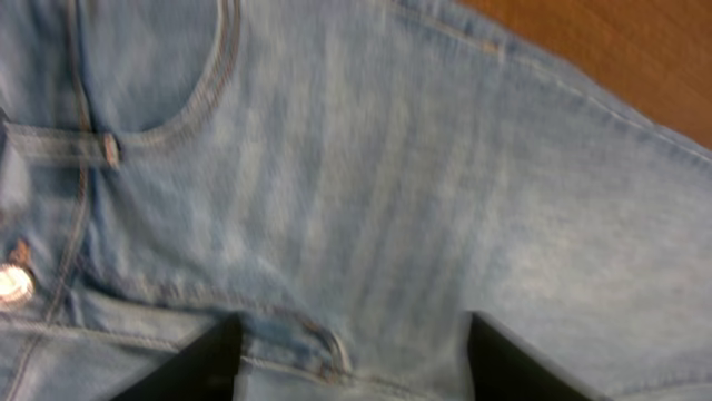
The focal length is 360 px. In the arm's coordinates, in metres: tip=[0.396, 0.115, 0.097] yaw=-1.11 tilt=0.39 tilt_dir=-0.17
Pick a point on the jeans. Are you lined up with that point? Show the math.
Jeans: pixel (337, 168)
Going straight down, the gripper lands at: (309, 234)
Gap right in the image ≈ 0.016 m
Gap up in the image ≈ 0.036 m
Image right, in the arm's axes = (cos(yaw), sin(yaw)) = (cos(-1.11), sin(-1.11)) = (0.445, -0.896)
Image up, in the arm's axes = (-sin(yaw), cos(yaw)) = (0.896, 0.445)
Move = gap right × image right + gap up × image up = 0.016 × (0.445, -0.896) + 0.036 × (0.896, 0.445) = (0.039, 0.002) m
Goal = tip + move = (0.396, 0.115) + (0.039, 0.002) = (0.435, 0.117) m
Length of the move = √(0.039² + 0.002²) = 0.039 m
Lined up (within 0.02 m)? 0.039 ≥ 0.02, so no
